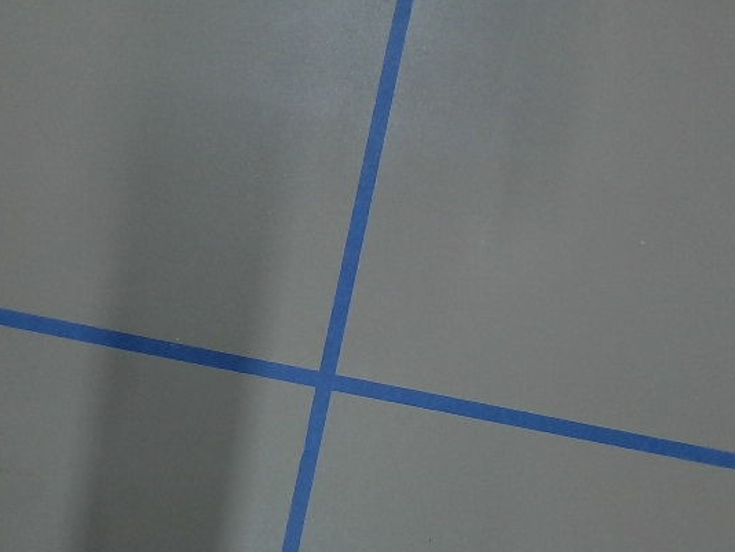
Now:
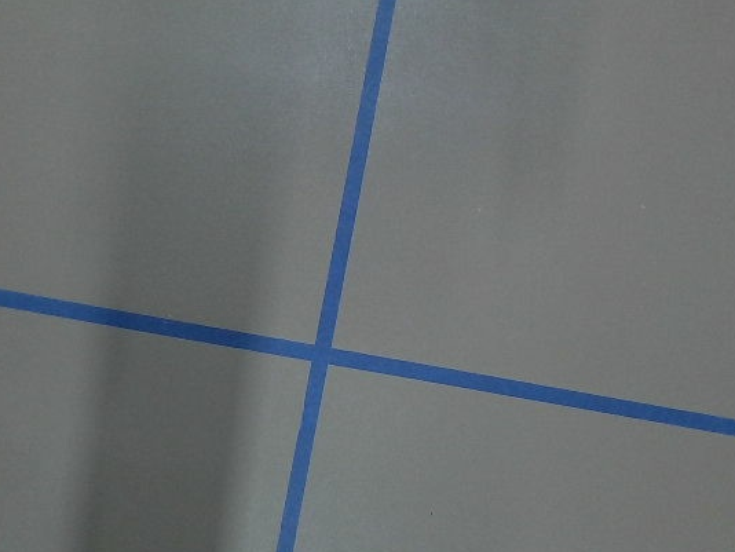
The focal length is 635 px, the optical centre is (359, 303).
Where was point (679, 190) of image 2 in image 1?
[679, 226]
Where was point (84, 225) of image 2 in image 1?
[95, 249]
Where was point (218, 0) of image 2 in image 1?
[231, 32]
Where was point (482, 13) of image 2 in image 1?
[490, 49]
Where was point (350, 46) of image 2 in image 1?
[360, 79]
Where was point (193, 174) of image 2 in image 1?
[203, 201]
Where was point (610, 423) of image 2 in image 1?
[608, 454]
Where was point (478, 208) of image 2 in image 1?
[482, 240]
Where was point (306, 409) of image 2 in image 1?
[309, 434]
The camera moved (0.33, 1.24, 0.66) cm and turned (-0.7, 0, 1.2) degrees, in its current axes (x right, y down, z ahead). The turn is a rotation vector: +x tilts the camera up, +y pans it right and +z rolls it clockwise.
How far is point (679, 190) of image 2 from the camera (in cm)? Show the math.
In image 1: (679, 226)
Lens distortion: small
With the camera's turn undone = (679, 226) rotated by (0.7, 0, -1.2) degrees = (678, 211)
Shift in y = 211 - 190 = 21 px
Pixels from centre = 211 - 303 = -92 px
Depth = (focal length × move down - pixels from centre × move ahead) / shift = (635 × 1.24 - (-92) × 0.66) / 21 = (787.4 - (-60.72)) / 21 = 848.12 / 21 = 40.4 cm
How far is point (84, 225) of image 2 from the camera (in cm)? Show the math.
In image 1: (95, 249)
Lens distortion: small
With the camera's turn undone = (95, 249) rotated by (0.7, 0, -1.2) degrees = (94, 247)
Shift in y = 247 - 225 = 22 px
Pixels from centre = 247 - 303 = -56 px
Depth = (focal length × move down - pixels from centre × move ahead) / shift = (635 × 1.24 - (-56) × 0.66) / 22 = (787.4 - (-36.96)) / 22 = 824.36 / 22 = 37.5 cm
